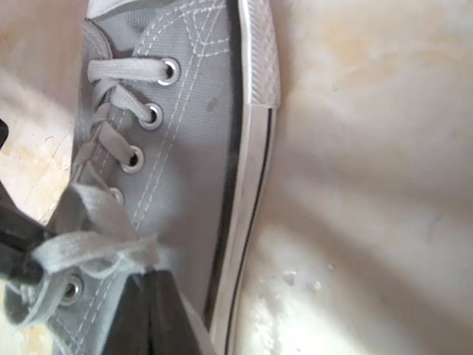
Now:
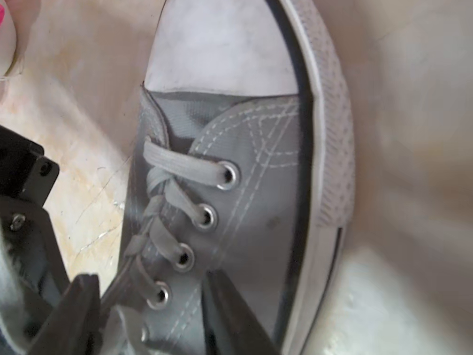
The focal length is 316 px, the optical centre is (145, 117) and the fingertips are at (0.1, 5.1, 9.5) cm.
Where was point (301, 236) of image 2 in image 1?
[237, 114]
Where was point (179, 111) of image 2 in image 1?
[121, 25]
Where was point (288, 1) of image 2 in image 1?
out of view
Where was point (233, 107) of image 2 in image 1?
[169, 5]
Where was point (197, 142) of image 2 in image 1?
[138, 45]
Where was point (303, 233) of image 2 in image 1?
[239, 111]
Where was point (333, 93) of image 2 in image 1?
out of view
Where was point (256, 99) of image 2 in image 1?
out of view
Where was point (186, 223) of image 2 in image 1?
[134, 124]
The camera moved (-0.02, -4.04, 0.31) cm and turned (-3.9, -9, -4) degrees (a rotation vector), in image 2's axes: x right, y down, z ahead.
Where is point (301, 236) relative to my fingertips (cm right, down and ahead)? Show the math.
Same point in image 1: (237, 114)
Lens distortion: small
With the camera's turn undone = (237, 114) rotated by (3.9, 9, 4) degrees = (295, 100)
Parallax in y = 100 − 236 = -136 px
Pixels from centre = 100 − 117 = -17 px
Depth = (focal length × move down − pixels from centre × move ahead) ÷ parallax = (316 × (-4.04) − (-17) × 0.31) ÷ (-136) = (-1276.64 − (-5.27)) ÷ (-136) = -1271.37 ÷ (-136) = 9.3 cm
Right of the camera ≈ 4.6 cm
Down from the camera ≈ 3.3 cm
From the fingertips = (right, down, depth) − fingertips = (4.6, 3.3, 9.3) − (0.1, 5.1, 9.5) = (4.5, -1.8, -0.2) cm
Between the fingers? maybe
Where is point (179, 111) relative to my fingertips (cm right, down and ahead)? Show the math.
Same point in image 1: (121, 25)
Lens distortion: small
With the camera's turn undone = (121, 25) rotated by (3.9, 9, 4) degrees = (178, 1)
Parallax in y = 1 − 111 = -110 px
Pixels from centre = 1 − 117 = -116 px
Depth = (focal length × move down − pixels from centre × move ahead) ÷ parallax = (316 × (-4.04) − (-116) × 0.31) ÷ (-110) = (-1276.64 − (-35.96)) ÷ (-110) = -1240.68 ÷ (-110) = 11.3 cm
Right of the camera = (x − centre x) × depth ÷ focal length = (179 − 145) × 11.3 ÷ 316 = 1.2 cm
Down from the camera = (y − centre y) × depth ÷ focal length = (111 − 117) × 11.3 ÷ 316 = -0.2 cm
From the fingertips = (right, down, depth) − fingertips = (1.2, -0.2, 11.3) − (0.1, 5.1, 9.5) = (1.1, -5.3, 1.8) cm
Between the fingers? no
